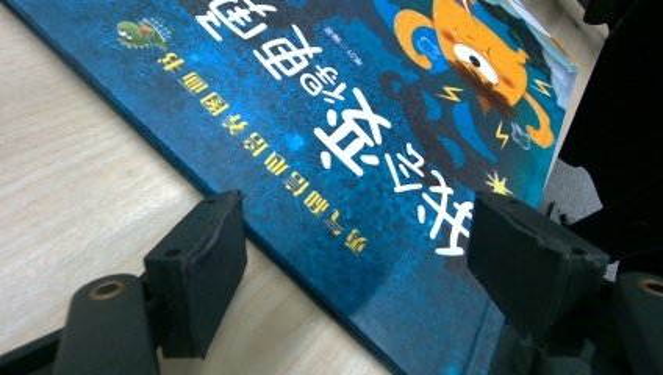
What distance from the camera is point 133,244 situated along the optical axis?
99mm

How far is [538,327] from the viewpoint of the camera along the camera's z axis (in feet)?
0.220

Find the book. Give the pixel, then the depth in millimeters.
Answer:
(376, 133), 151 millimeters

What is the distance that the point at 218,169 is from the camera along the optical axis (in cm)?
10.1

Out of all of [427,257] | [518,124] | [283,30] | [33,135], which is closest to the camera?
[33,135]

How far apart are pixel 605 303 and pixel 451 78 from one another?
0.541 ft

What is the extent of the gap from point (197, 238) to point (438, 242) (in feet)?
0.322

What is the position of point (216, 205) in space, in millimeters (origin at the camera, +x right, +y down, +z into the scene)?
(-28, 4, 83)

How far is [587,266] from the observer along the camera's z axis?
0.061 metres

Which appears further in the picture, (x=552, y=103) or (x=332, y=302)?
(x=552, y=103)

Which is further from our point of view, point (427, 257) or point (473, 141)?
point (473, 141)

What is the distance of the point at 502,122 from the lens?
0.678 ft

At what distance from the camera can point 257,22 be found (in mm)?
147

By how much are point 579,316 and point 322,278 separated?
0.061 meters

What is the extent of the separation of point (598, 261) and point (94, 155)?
0.131m

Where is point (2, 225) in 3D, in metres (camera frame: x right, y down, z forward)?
(-0.085, 0.010, 0.087)

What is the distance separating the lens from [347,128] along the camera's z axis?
5.56 inches

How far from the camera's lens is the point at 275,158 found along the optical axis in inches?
4.47
